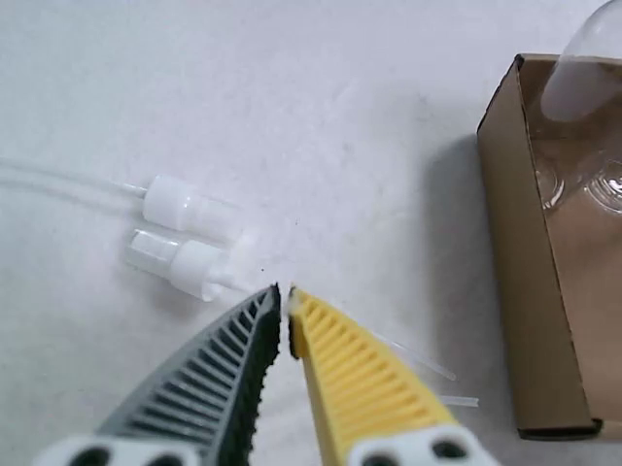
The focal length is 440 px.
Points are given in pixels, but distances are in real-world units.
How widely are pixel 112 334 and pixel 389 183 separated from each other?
7.00 inches

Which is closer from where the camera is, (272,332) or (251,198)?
(272,332)

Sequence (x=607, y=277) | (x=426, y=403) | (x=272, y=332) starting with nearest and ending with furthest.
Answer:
(x=426, y=403), (x=272, y=332), (x=607, y=277)

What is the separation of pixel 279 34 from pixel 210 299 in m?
0.214

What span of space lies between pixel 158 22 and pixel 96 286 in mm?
216

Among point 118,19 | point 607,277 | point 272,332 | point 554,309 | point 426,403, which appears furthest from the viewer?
point 118,19

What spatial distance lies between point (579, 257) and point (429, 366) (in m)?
0.112

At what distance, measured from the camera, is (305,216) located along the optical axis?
259mm

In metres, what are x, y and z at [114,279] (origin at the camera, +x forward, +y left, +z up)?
(0.244, 0.109, -0.023)

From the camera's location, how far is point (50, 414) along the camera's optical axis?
0.210m

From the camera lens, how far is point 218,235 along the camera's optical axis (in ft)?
0.808

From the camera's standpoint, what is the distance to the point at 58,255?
250 mm

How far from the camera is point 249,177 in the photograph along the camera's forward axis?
0.272 m

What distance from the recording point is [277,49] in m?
0.324

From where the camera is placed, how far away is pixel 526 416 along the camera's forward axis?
201mm

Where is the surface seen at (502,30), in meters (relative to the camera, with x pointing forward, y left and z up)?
(0.329, -0.143, 0.155)

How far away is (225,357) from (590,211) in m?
0.248

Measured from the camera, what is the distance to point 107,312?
0.770 feet

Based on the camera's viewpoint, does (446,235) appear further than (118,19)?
No

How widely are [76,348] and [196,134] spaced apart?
0.479ft

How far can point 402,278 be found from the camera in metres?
0.243

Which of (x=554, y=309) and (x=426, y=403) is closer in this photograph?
(x=426, y=403)

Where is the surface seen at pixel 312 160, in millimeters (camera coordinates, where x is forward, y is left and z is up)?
(277, 0, 49)
